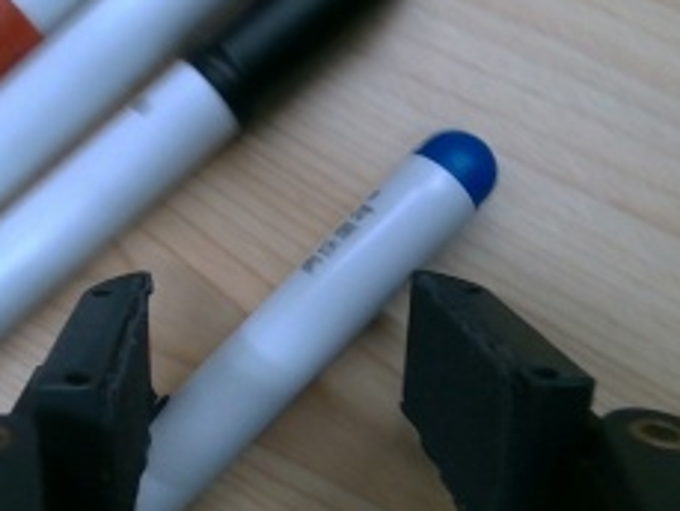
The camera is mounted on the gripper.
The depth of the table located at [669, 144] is 128 mm.
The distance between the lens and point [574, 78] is 128 mm.
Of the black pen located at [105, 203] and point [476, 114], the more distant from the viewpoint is point [476, 114].
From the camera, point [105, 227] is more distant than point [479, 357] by 28 mm.
